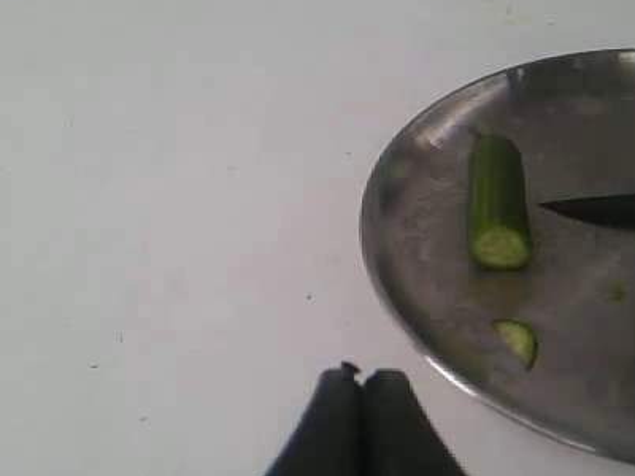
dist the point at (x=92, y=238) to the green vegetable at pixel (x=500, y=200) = 20cm
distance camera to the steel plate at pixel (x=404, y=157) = 39cm
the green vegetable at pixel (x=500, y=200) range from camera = 33cm
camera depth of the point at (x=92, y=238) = 39cm
